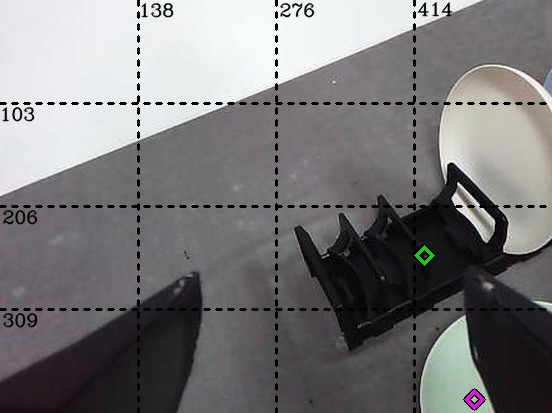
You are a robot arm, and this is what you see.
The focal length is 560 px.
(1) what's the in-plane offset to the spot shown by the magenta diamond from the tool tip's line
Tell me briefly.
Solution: Correction is 12.9 cm to the right and 30.6 cm down.
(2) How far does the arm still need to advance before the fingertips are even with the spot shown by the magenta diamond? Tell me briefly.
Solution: Around 30.3 cm to go.
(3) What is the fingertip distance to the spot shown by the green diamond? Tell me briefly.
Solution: Roughly 44.1 cm.
